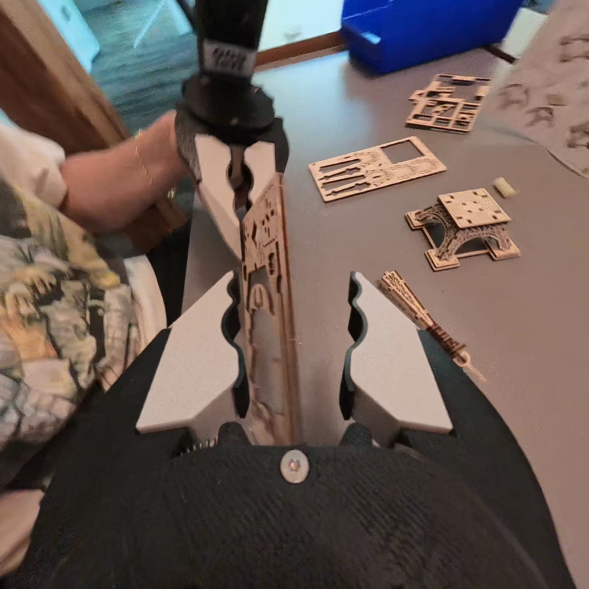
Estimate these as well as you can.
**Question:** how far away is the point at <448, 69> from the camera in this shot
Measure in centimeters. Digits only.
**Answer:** 47.0

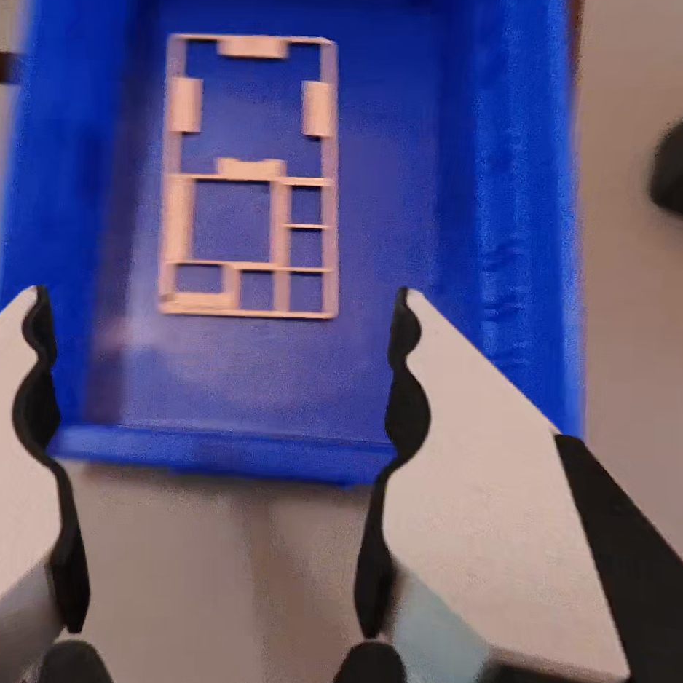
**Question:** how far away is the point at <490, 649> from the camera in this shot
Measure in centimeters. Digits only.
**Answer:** 6.6

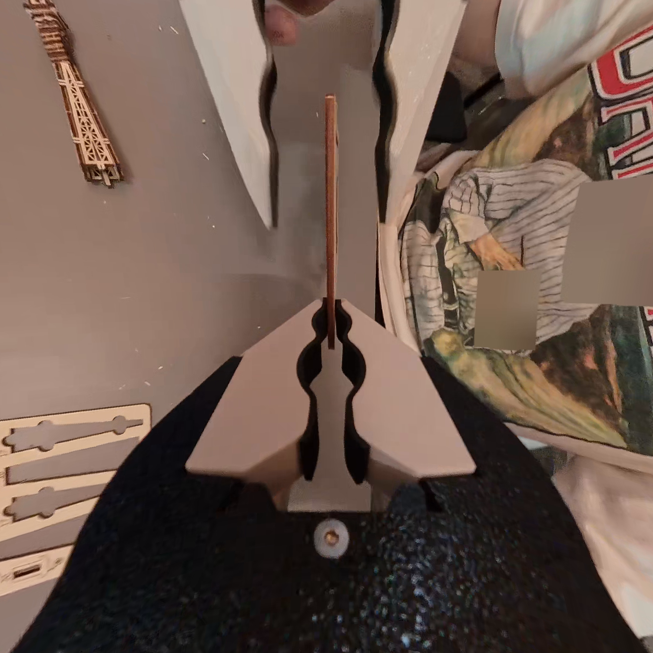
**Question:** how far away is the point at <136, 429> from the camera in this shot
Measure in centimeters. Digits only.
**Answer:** 18.9

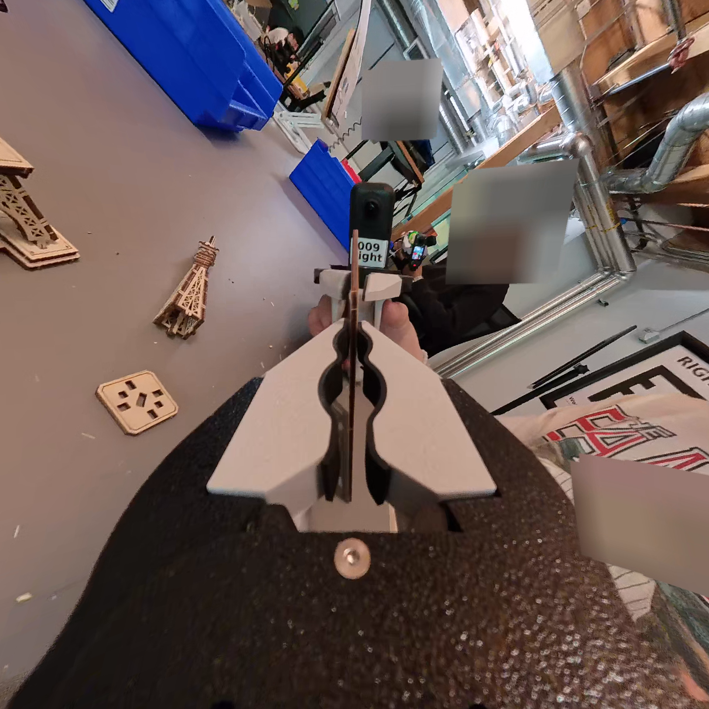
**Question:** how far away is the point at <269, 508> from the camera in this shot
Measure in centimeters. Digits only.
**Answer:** 6.0

